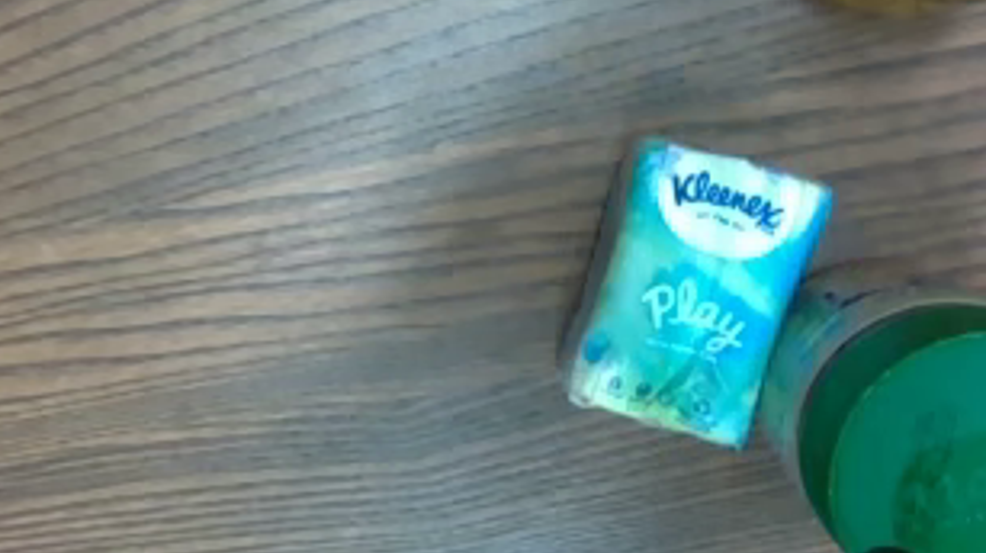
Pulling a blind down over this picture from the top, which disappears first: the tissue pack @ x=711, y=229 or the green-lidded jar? The tissue pack.
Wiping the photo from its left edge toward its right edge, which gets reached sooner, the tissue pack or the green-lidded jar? The tissue pack.
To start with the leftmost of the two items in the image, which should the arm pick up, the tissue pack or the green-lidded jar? The tissue pack.
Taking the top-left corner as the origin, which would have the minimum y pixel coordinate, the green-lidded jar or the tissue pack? The tissue pack.
